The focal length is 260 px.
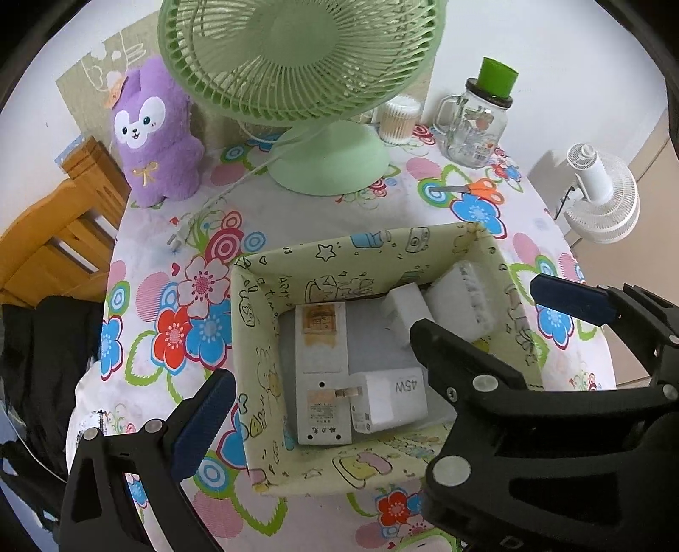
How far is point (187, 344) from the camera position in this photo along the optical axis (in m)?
0.238

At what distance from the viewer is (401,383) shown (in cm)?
18.9

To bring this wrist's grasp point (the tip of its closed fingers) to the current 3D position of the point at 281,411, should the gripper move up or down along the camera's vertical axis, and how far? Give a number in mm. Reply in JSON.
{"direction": "down", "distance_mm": 50}

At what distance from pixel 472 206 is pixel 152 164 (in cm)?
44.0

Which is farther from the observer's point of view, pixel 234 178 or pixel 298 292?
pixel 234 178

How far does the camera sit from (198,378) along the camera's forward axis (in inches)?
8.86

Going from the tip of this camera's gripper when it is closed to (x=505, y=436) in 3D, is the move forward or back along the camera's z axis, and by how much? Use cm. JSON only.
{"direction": "back", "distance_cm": 8.3}

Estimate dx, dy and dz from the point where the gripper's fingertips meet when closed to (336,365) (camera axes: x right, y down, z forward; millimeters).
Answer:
(-4, 21, 75)

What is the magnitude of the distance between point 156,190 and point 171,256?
11.0 cm

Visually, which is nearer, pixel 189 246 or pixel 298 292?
pixel 298 292

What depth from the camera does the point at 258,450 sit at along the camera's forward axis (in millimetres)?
124

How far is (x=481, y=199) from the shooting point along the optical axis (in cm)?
32.3

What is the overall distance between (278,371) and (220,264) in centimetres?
15.1

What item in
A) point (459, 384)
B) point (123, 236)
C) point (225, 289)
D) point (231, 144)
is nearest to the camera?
point (459, 384)

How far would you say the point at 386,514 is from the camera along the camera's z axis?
0.588 ft

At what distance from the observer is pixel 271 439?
0.143m

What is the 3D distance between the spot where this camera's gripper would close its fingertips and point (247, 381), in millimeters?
57

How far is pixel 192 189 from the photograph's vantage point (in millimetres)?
311

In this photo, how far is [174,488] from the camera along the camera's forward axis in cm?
4.5

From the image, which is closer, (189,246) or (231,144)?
(189,246)

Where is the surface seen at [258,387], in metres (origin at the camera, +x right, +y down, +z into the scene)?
(-0.051, 0.056, 0.148)

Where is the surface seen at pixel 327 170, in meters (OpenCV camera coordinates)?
(-0.018, -0.163, 0.309)

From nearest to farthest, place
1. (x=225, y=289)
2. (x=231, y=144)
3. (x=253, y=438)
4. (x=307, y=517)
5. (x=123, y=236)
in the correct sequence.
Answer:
(x=253, y=438)
(x=307, y=517)
(x=225, y=289)
(x=123, y=236)
(x=231, y=144)

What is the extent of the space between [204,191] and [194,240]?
89 mm

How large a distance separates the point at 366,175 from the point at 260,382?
282 millimetres

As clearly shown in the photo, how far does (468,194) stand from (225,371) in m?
0.370

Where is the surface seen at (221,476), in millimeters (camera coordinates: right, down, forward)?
(-117, 174, 188)
